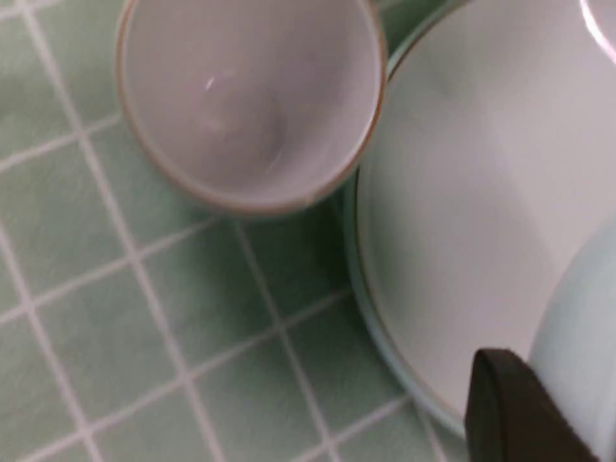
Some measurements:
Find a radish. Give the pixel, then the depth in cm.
No radish in view

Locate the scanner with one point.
Not in view

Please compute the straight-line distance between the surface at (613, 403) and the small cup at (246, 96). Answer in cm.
17.4

